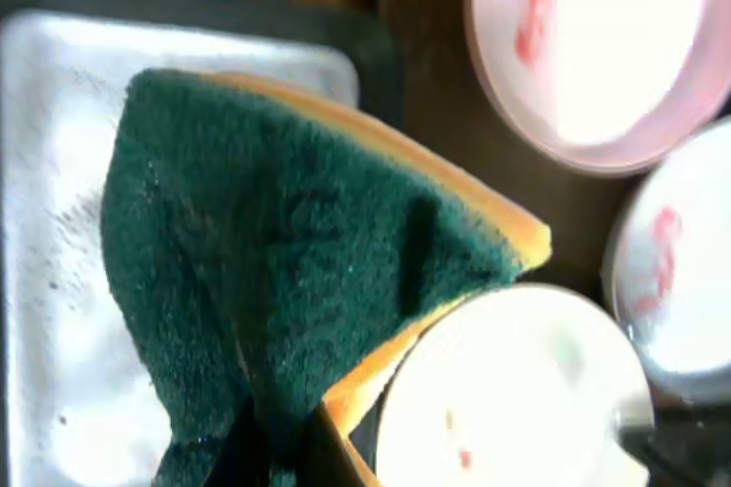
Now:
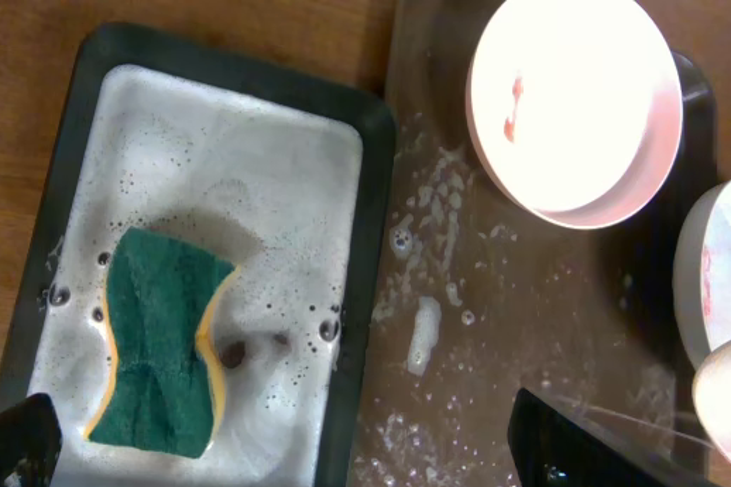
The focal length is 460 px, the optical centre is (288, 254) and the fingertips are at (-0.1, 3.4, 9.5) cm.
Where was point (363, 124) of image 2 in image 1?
[355, 52]
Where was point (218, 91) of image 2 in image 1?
[158, 29]
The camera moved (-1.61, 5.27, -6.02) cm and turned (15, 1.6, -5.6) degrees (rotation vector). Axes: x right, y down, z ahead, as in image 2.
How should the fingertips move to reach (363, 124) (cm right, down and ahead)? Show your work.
In image 1: (355, 52)
Lens distortion: small
Without the rotation = (355, 52) rotated by (-15, -1.6, 5.6) degrees = (350, 190)
Parallax in y = 190 - 124 = 66 px
Pixels from centre = 190 - 254 = -64 px
Depth = (focal length × move down - pixels from centre × move ahead) / parallax = (460 × 5.27 - (-64) × (-6.02)) / 66 = (2424.2 - 385.28) / 66 = 2038.92 / 66 = 30.9 cm
Right of the camera = (x - centre x) × depth / focal length = (363 - 288) × 30.9 / 460 = 5.0 cm
Down from the camera = (y - centre y) × depth / focal length = (124 - 254) × 30.9 / 460 = -8.7 cm
Offset = (right, down, depth) - fingertips = (5.0, -8.7, 30.9) - (-0.1, 3.4, 9.5) = (5.1, -12.1, 21.4) cm
Between the fingers? no
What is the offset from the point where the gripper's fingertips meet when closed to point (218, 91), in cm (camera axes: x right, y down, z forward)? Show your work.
In image 1: (158, 29)
Lens distortion: small
Without the rotation = (158, 29) rotated by (-15, -1.6, 5.6) degrees = (171, 152)
Parallax in y = 152 - 91 = 61 px
Pixels from centre = 152 - 254 = -102 px
Depth = (focal length × move down - pixels from centre × move ahead) / parallax = (460 × 5.27 - (-102) × (-6.02)) / 61 = (2424.2 - 614.04) / 61 = 1810.16 / 61 = 29.7 cm
Right of the camera = (x - centre x) × depth / focal length = (218 - 288) × 29.7 / 460 = -4.5 cm
Down from the camera = (y - centre y) × depth / focal length = (91 - 254) × 29.7 / 460 = -10.5 cm
Offset = (right, down, depth) - fingertips = (-4.5, -10.5, 29.7) - (-0.1, 3.4, 9.5) = (-4.4, -13.9, 20.2) cm
Between the fingers? no
